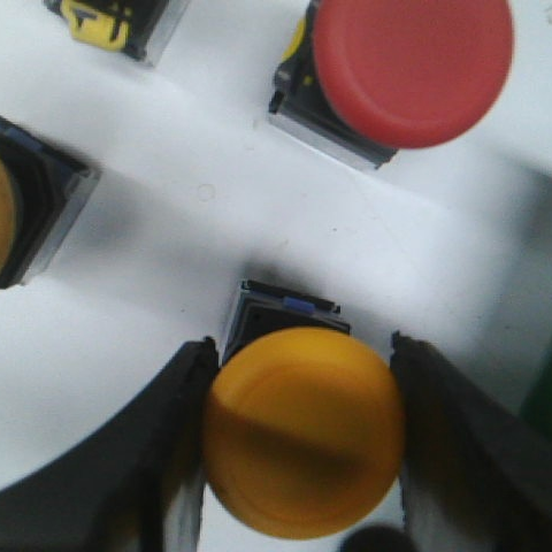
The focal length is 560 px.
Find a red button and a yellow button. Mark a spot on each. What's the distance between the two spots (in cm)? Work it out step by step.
Red button: pixel (413, 69), depth ≈ 10.6 cm
Yellow button: pixel (304, 420), depth ≈ 9.9 cm
Difference in the image plane ≈ 6.7 cm
Depth difference = 10.6 − 9.9 = 0.7 cm
Straight-line distance = √(difference in the image plane² + depth difference²) = √(6.7² + 0.7²) = 6.7 cm
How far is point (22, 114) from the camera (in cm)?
16.7
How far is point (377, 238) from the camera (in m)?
0.188
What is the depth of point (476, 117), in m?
0.111
